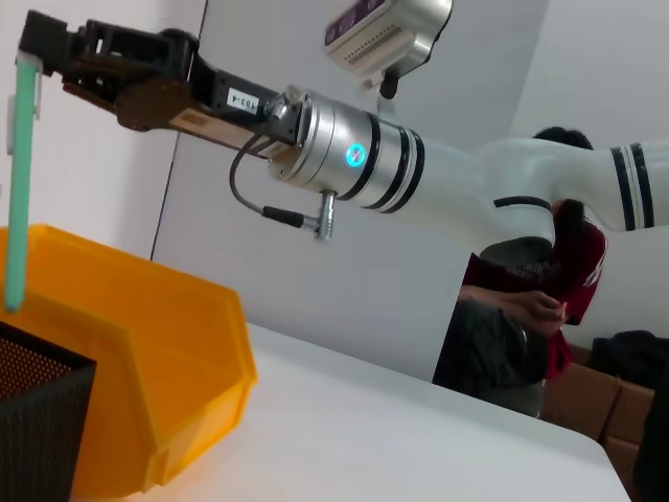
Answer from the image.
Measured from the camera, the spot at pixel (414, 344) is 809 millimeters away.
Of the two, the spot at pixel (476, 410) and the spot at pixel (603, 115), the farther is the spot at pixel (603, 115).
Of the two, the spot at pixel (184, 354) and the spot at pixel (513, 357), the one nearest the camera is the spot at pixel (184, 354).
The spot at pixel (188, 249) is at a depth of 840 millimeters.
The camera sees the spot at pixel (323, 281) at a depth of 815 millimeters.
